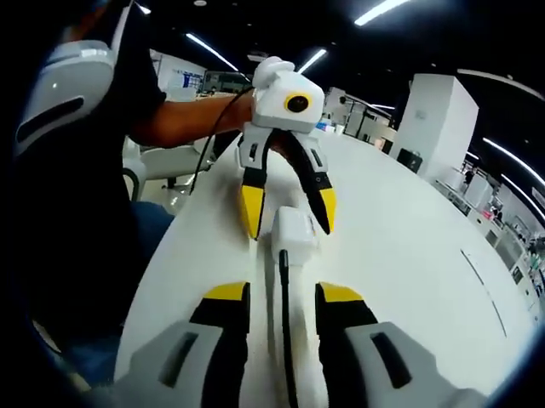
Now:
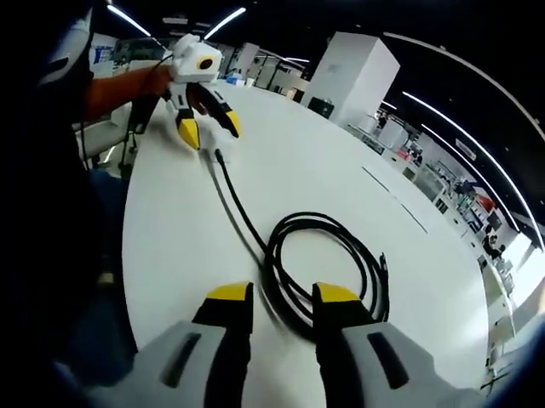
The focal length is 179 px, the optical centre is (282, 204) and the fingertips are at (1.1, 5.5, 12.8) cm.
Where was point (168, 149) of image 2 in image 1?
[222, 219]
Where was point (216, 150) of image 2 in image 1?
[282, 251]
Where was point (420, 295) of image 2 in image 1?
out of view
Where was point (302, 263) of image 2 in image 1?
out of view
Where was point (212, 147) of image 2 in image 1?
[277, 243]
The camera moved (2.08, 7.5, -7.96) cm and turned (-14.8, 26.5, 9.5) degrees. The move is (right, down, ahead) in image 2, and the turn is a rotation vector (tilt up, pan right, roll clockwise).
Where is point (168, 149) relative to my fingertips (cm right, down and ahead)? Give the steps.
In image 1: (222, 219)
Lens distortion: too large to triangulate
Depth by eye ≈ 22.3 cm
Right of the camera ≈ -17.5 cm
Down from the camera ≈ -8.5 cm
Offset = (right, down, depth) - fingertips = (-17.5, -8.5, 22.3) - (1.1, 5.5, 12.8) = (-18.6, -14.0, 9.5) cm
Between the fingers? no
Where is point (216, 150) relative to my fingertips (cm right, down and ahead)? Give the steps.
In image 1: (282, 251)
Lens distortion: too large to triangulate
Depth by eye ≈ 22.4 cm
Right of the camera ≈ -8.9 cm
Down from the camera ≈ -7.3 cm
Offset = (right, down, depth) - fingertips = (-8.9, -7.3, 22.4) - (1.1, 5.5, 12.8) = (-10.0, -12.8, 9.6) cm
Between the fingers? no
